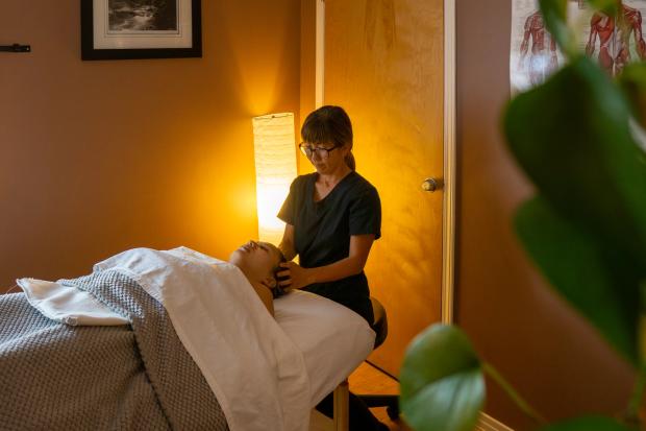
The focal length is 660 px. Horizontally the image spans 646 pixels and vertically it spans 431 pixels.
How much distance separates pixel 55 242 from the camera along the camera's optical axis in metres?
2.70

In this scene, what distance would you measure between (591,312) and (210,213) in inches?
112

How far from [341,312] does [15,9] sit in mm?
1750

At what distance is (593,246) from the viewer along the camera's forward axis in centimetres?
25

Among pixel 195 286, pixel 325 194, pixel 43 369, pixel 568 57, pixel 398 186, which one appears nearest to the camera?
pixel 568 57

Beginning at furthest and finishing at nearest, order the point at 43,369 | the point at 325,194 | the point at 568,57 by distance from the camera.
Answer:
1. the point at 325,194
2. the point at 43,369
3. the point at 568,57

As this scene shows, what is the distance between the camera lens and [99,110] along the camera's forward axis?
2.73 metres

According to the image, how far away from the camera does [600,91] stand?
0.69 feet

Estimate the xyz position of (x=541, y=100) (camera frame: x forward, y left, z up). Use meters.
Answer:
(0.22, -0.07, 0.04)

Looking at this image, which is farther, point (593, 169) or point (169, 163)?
point (169, 163)

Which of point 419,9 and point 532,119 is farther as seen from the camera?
point 419,9

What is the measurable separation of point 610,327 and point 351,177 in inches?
72.5

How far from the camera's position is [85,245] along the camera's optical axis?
2.76 metres

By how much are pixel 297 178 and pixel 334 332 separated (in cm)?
66

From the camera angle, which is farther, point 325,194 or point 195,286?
point 325,194

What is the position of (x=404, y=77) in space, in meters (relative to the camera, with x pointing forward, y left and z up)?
(2.53, -0.31, 0.52)

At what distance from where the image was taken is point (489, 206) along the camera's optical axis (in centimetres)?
220

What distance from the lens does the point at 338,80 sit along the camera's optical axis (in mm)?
2914

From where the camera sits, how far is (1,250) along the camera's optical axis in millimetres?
2596

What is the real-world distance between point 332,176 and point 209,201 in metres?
1.05

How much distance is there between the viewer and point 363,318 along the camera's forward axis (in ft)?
6.30

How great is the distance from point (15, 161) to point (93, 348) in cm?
146

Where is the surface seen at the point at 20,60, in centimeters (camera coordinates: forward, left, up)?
(256, 117, 60)
